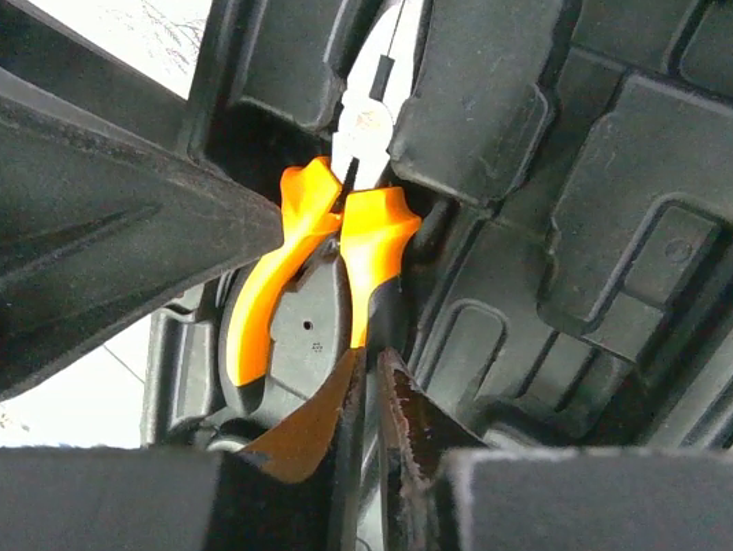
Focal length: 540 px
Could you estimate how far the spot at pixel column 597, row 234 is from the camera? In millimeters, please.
118

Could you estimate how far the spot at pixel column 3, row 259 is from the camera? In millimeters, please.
98

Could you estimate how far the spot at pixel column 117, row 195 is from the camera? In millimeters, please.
106

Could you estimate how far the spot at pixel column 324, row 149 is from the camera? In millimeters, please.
152

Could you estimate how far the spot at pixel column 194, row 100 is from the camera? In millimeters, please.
146

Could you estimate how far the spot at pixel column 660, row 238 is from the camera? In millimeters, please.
114

